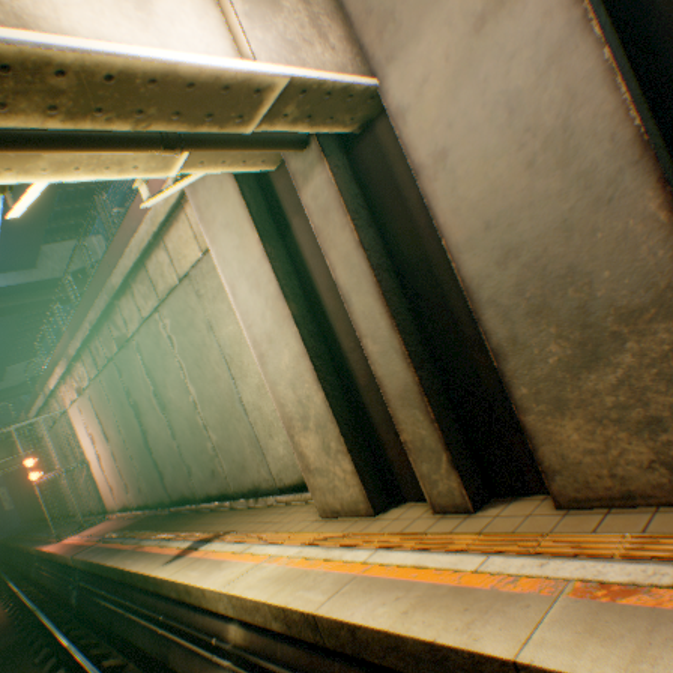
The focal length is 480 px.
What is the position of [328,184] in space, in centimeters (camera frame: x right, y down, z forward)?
(-11, -160, 529)

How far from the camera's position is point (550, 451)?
424 centimetres

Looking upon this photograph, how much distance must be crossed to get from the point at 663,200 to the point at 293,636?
4.74m

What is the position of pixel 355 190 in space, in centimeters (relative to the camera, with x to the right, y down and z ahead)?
(18, -157, 539)

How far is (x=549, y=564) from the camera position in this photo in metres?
3.49

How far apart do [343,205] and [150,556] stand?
7.66 metres

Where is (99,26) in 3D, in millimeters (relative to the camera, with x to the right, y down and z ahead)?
(-1494, -1927, 3094)

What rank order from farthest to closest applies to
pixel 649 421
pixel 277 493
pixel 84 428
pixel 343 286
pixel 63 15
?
1. pixel 84 428
2. pixel 277 493
3. pixel 343 286
4. pixel 649 421
5. pixel 63 15

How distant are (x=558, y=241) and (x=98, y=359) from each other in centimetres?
1443

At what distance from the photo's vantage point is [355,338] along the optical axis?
607cm

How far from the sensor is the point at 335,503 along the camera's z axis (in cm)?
658

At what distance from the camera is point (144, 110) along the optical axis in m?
3.45

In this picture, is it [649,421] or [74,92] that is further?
[649,421]

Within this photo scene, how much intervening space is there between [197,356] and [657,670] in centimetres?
916

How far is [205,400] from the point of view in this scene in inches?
409

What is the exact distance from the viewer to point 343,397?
6.36 m

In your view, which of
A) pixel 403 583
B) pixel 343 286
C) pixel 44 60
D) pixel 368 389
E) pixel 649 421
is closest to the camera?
pixel 44 60

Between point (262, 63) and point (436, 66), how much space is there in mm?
1463

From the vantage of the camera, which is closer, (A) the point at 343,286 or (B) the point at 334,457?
(A) the point at 343,286

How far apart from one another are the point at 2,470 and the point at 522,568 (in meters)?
32.4

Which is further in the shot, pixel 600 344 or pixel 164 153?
pixel 164 153

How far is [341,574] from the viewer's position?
15.4ft

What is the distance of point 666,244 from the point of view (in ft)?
11.1
